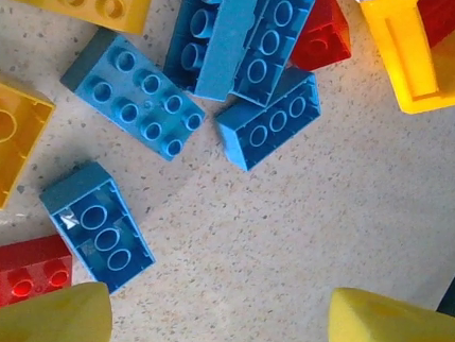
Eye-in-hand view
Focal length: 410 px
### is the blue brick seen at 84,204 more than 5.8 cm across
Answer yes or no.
No

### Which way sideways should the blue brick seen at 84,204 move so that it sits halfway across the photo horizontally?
right

